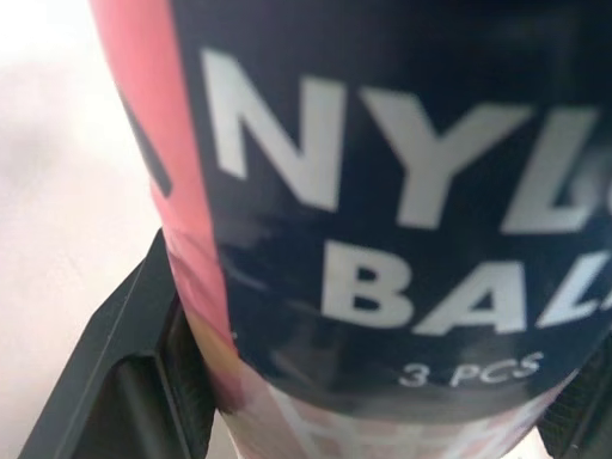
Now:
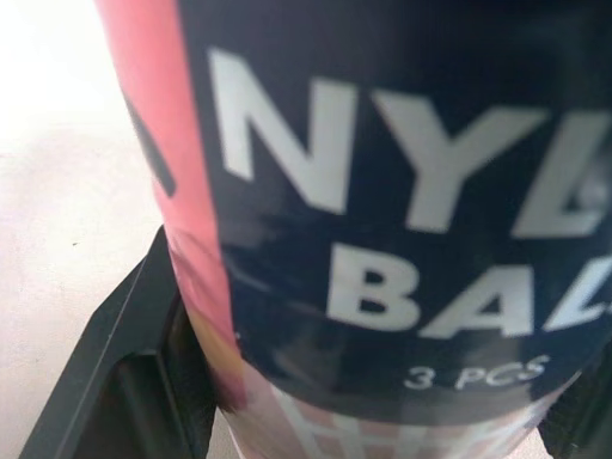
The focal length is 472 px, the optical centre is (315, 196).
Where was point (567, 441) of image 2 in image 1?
on the gripper
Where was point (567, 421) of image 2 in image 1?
on the gripper
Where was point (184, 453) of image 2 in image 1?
on the gripper
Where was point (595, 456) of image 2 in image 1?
on the gripper
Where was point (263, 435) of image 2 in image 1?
on the gripper
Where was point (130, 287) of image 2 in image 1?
on the gripper
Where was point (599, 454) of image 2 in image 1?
on the gripper
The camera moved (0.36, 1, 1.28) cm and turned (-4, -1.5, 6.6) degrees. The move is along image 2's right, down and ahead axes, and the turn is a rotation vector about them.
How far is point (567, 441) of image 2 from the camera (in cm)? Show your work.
In image 1: it moves with the camera, so can't triangulate
Estimated depth ≈ 6.6 cm
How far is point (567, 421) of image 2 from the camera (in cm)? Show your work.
In image 1: it moves with the camera, so can't triangulate
Estimated depth ≈ 6.6 cm
